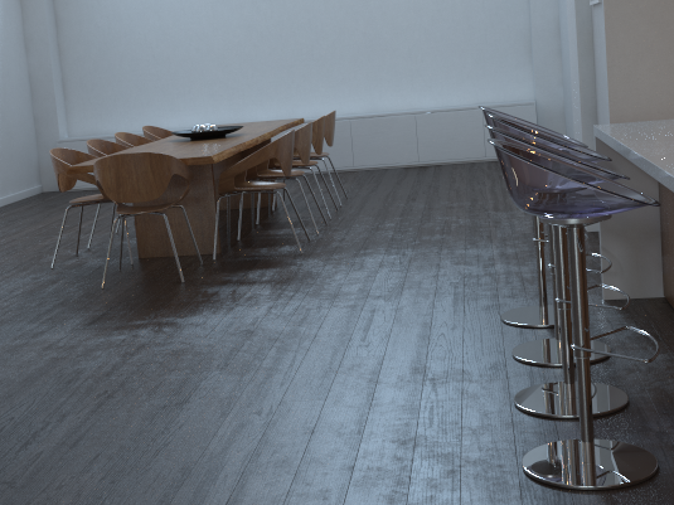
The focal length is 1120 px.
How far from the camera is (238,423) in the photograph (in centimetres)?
412

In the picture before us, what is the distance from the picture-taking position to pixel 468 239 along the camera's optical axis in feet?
25.0

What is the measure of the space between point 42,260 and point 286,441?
15.8 ft

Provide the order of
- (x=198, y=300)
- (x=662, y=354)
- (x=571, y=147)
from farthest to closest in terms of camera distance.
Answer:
(x=198, y=300) → (x=662, y=354) → (x=571, y=147)

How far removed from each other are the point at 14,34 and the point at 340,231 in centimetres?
622

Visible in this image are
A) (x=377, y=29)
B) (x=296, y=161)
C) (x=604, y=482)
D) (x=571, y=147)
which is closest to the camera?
(x=604, y=482)

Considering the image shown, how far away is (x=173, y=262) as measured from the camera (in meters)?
7.66

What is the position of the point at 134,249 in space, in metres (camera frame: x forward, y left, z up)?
(8.35, 1.53, 0.02)

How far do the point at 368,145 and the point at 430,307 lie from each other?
7.11 m

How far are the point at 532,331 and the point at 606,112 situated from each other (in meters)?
2.26

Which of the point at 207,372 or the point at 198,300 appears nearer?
the point at 207,372

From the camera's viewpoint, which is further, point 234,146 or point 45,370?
point 234,146

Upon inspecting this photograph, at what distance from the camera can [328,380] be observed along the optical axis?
4575 millimetres

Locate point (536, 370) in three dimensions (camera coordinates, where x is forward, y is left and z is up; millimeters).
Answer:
(4502, -784, -466)

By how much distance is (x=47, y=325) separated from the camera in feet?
19.7

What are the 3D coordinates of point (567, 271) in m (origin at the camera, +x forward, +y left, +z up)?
(4.00, -0.81, -0.06)

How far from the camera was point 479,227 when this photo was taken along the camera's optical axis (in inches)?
319

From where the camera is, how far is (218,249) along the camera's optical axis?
7.87 metres

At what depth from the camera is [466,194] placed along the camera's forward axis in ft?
32.6

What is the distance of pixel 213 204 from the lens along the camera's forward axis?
781cm

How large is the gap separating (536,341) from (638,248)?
0.98 metres

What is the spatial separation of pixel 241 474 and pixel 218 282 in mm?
3273

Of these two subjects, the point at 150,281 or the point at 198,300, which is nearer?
the point at 198,300
